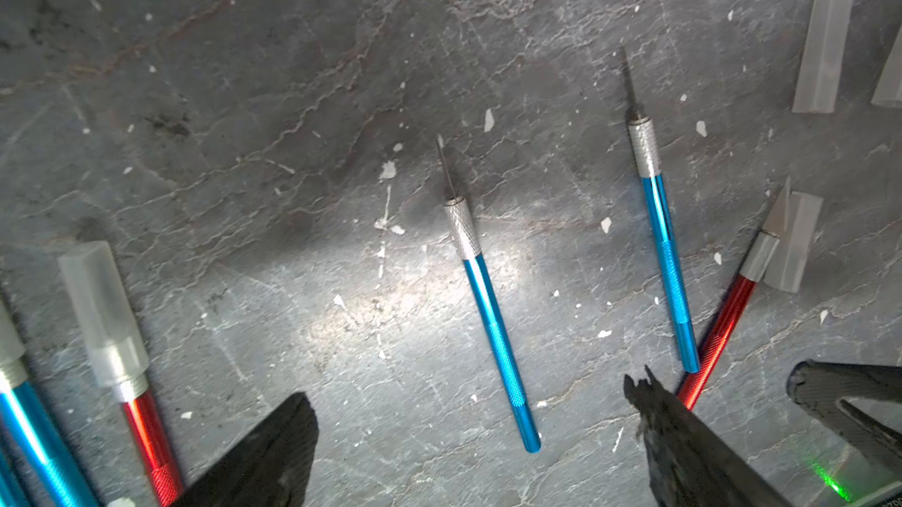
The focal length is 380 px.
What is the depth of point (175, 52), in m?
0.10
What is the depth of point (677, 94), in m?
0.14
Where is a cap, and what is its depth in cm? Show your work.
Pixel: (90, 271)
Edge pixels: (80, 245), (125, 381)
Apparent span = sqrt((125 - 80)**2 + (381 - 245)**2) = 143 px
True span ~ 4.0 cm
Depth = focal length * true span / apparent span = 380 * 4.0 / 143 = 10.6 cm
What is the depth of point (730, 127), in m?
0.15
